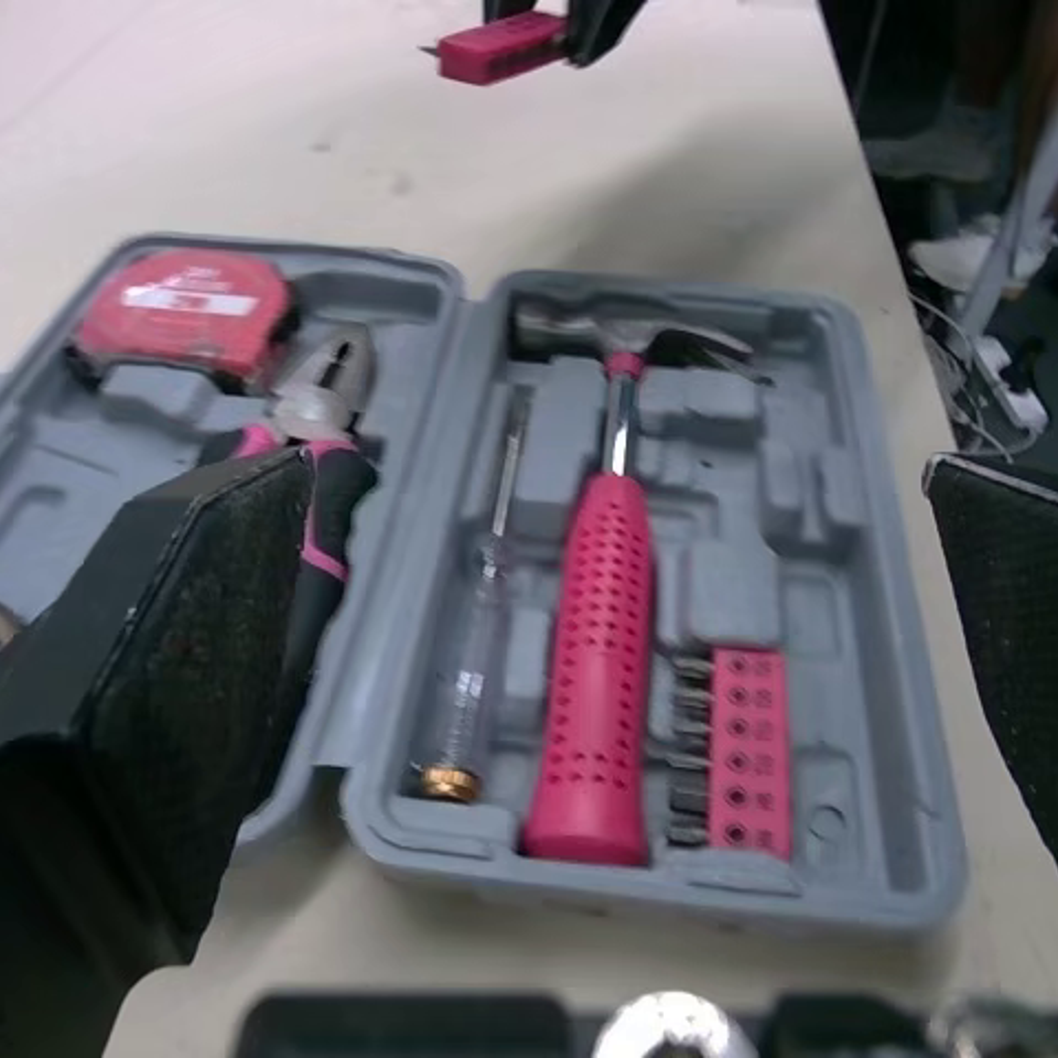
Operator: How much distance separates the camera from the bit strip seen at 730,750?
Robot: 17.6 centimetres
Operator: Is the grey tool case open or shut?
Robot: It is open.
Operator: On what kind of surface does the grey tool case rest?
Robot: A pale tabletop.
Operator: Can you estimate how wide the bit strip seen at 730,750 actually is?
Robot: 2.5 centimetres
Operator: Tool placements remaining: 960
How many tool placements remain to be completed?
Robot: There are 960 tool placements remaining.
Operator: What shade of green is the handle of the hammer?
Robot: The handle is pink, not green.
